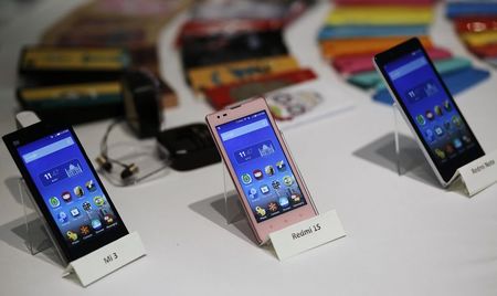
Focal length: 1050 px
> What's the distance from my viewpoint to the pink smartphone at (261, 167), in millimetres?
982 millimetres
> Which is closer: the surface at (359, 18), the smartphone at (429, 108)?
The smartphone at (429, 108)
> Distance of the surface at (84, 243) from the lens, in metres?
0.949 metres
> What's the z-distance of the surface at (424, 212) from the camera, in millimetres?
1014 millimetres
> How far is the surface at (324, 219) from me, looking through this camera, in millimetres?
970 millimetres
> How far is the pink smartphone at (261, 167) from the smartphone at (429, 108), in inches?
7.5 inches
